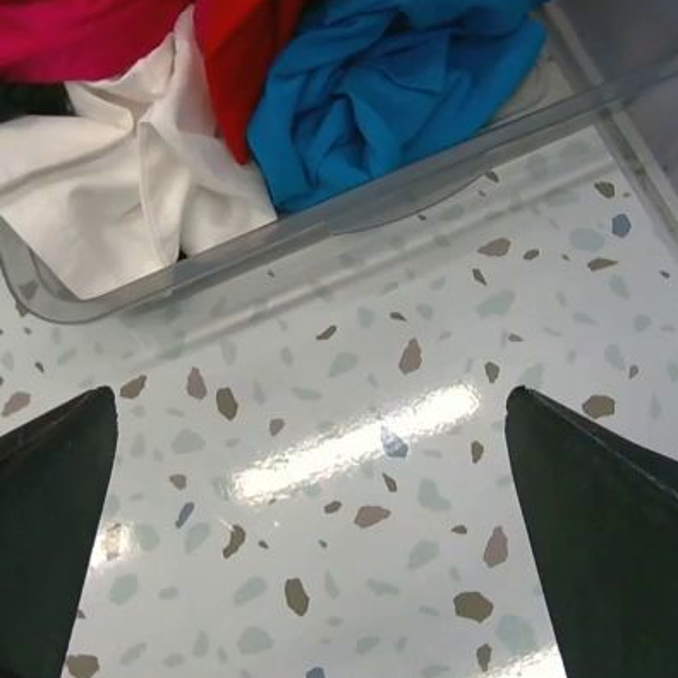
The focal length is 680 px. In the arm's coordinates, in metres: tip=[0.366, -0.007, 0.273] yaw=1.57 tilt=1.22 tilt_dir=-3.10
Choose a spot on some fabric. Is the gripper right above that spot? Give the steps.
Fabric: pixel (402, 64)
Where the gripper would land: (360, 502)
Gap right in the image ≈ 0.034 m
Gap up in the image ≈ 0.244 m
Image right, in the arm's axes = (cos(yaw), sin(yaw)) = (cos(1.57), sin(1.57)) = (0.001, 1.000)
Image up, in the arm's axes = (-sin(yaw), cos(yaw)) = (-1.000, 0.001)
Move = gap right × image right + gap up × image up = 0.034 × (0.001, 1.000) + 0.244 × (-1.000, 0.001) = (-0.244, 0.034) m
Target = tip + move = (0.366, -0.007) + (-0.244, 0.034) = (0.122, 0.027) m
Length of the move = √((-0.244)² + 0.034²) = 0.246 m
Lined up (within 0.02 m)? 0.246 ≥ 0.02, so no
